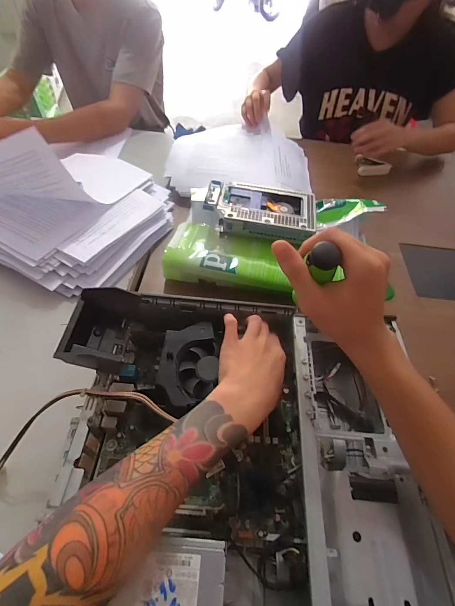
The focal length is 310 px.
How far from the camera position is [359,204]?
0.563 m

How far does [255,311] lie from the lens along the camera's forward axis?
0.413 metres

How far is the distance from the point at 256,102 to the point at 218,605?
0.944 m

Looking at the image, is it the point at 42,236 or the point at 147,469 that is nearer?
the point at 147,469

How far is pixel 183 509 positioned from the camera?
0.343m

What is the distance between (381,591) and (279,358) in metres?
0.224

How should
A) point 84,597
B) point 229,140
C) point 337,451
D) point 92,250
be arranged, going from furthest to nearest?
point 229,140 → point 92,250 → point 337,451 → point 84,597

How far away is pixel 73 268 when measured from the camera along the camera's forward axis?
50.9 cm

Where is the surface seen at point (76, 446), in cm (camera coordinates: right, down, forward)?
(-14.6, 13.9, 29.9)

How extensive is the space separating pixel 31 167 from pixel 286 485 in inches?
23.38

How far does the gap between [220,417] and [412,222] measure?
113.1 centimetres

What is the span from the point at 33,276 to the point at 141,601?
44.3cm

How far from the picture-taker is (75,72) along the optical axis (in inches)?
38.81

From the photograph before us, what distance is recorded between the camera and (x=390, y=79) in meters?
0.905

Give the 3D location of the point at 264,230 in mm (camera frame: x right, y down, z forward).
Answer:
(61, -121, 517)

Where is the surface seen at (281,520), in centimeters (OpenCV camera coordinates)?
(6.1, 24.6, 35.1)

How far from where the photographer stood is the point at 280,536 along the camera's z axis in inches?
13.53

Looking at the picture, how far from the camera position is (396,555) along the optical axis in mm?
290

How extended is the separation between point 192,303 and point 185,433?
17.7 cm

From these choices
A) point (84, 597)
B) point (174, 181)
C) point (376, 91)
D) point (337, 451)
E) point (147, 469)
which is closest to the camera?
point (84, 597)

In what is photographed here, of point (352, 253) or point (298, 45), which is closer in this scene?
point (352, 253)

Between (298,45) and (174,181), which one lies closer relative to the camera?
(174,181)

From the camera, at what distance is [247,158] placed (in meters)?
0.722
